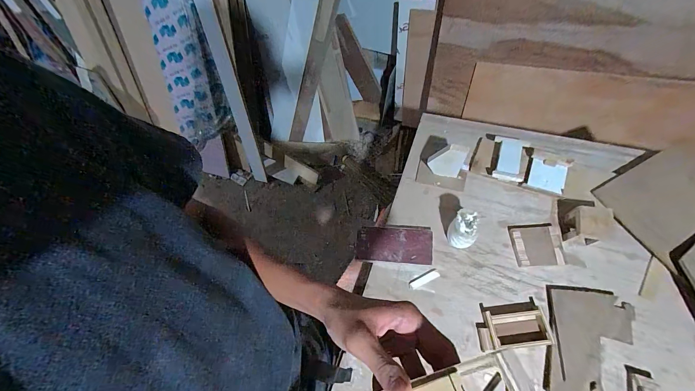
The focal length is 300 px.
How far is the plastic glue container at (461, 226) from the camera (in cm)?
69.9
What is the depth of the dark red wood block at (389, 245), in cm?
75.7
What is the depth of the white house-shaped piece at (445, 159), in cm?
76.1
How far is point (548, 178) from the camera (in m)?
0.752
